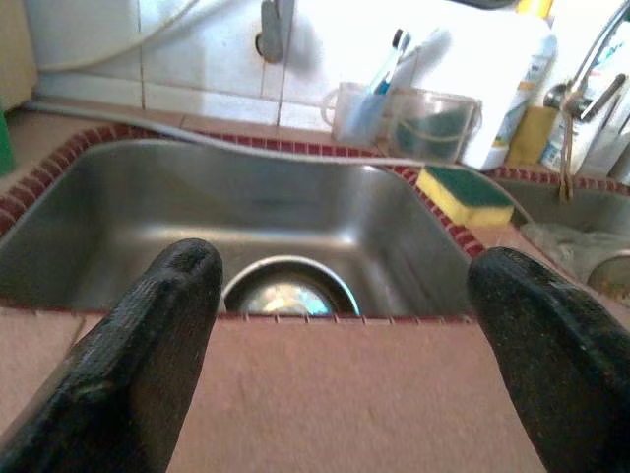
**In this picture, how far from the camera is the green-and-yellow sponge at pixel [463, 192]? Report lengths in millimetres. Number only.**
433

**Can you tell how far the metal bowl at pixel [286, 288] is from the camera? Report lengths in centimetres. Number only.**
42.1

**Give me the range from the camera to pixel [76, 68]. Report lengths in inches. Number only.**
19.7

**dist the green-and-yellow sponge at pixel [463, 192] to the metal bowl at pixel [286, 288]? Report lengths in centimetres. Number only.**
21.7

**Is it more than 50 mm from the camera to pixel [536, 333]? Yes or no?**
yes

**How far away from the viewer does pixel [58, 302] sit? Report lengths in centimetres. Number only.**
35.6

